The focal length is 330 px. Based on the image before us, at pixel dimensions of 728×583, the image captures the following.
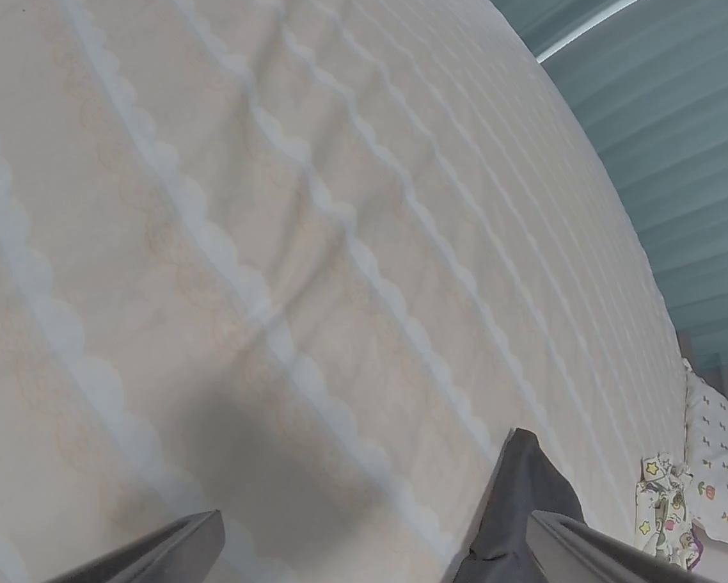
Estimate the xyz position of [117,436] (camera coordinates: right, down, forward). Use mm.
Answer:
(-95, 50, 100)

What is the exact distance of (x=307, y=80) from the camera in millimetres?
230

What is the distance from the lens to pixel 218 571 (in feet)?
0.317

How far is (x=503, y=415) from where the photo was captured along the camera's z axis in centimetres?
22.9

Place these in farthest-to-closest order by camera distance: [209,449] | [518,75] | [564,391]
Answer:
[518,75]
[564,391]
[209,449]

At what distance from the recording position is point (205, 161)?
0.530ft

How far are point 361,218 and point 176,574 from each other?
0.196 m

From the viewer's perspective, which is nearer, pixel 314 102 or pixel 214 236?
pixel 214 236

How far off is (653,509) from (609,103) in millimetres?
1433

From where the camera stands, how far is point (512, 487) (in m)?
0.194

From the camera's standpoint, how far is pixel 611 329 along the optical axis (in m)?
0.460

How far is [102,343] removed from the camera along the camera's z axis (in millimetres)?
110

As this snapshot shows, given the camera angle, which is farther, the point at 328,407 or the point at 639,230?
the point at 639,230

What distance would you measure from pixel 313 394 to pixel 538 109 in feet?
2.504

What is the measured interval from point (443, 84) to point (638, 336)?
0.628m

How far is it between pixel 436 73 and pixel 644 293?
0.834 metres

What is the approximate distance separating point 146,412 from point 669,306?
1.906 meters

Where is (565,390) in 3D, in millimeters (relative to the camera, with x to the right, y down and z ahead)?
(210, 96, 299)

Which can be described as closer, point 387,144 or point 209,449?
point 209,449

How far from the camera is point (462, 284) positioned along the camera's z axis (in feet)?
0.817

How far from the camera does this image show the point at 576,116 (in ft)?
3.926

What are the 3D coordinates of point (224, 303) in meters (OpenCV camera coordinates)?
(-0.062, 0.004, 0.143)

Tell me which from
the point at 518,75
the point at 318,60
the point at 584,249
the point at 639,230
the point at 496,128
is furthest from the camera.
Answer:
the point at 639,230
